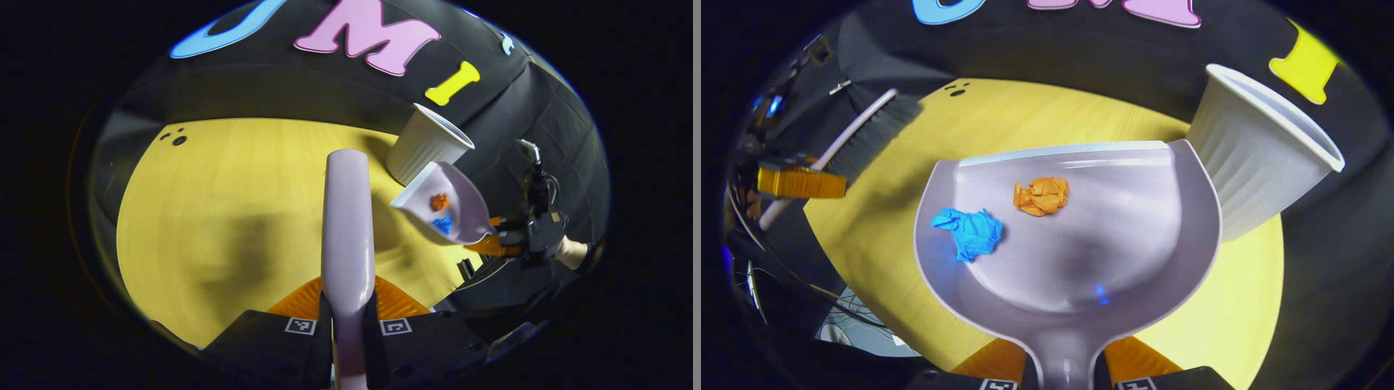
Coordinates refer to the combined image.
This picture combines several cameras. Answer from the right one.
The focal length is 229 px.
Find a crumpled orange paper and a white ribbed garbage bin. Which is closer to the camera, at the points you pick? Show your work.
Crumpled orange paper: pixel (1041, 195), depth ≈ 16.8 cm
White ribbed garbage bin: pixel (1253, 149), depth ≈ 12.7 cm
Compare the depths: 12.7 < 16.8
Closer to the camera: white ribbed garbage bin
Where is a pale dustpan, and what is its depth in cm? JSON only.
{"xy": [1099, 246], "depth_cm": 15.7}
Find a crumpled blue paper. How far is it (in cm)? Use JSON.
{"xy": [969, 231], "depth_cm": 16.1}
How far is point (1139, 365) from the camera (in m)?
0.08
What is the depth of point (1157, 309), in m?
0.11
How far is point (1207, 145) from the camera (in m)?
0.17
